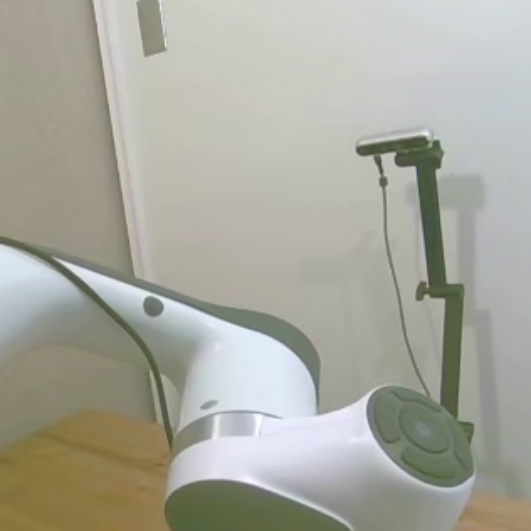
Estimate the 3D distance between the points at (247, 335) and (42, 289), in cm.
14.2
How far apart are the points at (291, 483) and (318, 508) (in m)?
0.021
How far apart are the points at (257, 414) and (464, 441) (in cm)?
11.7
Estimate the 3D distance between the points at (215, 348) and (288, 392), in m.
0.059
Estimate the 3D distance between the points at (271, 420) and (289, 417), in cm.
1.1
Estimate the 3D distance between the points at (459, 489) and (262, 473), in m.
0.107
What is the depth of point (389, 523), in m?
0.369
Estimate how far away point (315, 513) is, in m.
0.366
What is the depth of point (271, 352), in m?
0.437
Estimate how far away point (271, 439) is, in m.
0.378
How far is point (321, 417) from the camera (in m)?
0.380
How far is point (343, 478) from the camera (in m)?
0.363
